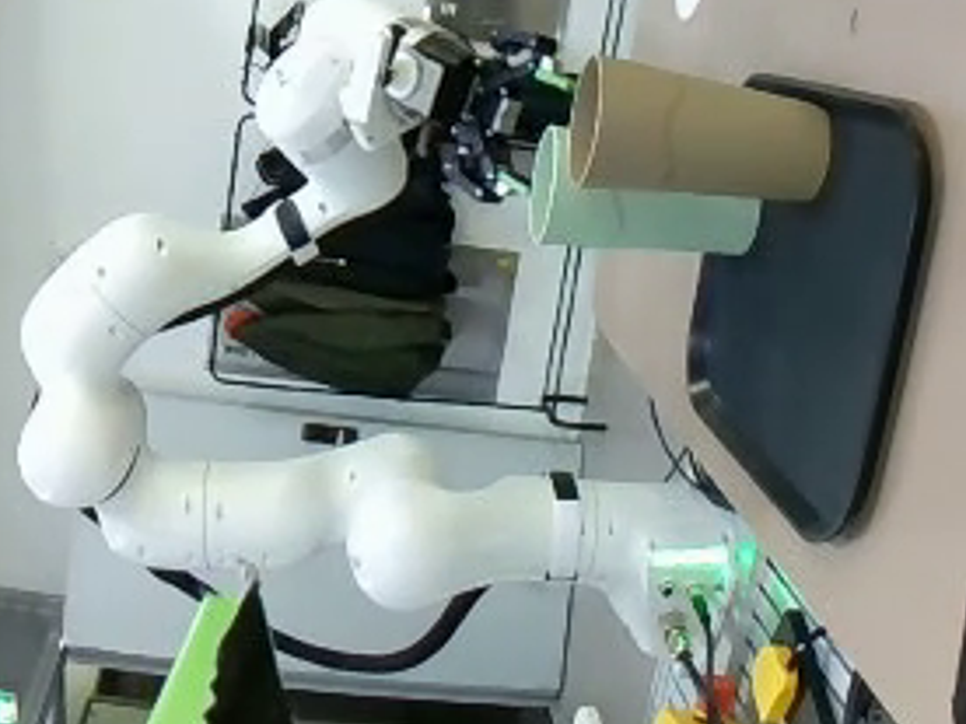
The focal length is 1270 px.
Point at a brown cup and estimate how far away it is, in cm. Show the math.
Position in the image: (656, 131)
Edges: (576, 122), (827, 138)
Size in pixels = √((827 − 576)² + (138 − 122)²) = 252 px
Physical size ≈ 16.3 cm
Distance = focal length × physical size ÷ size in pixels = 1270 × 16.3 ÷ 252 = 82.1 cm
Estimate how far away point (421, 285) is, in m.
4.385
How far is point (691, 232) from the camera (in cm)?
91.3
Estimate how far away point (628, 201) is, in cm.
87.9
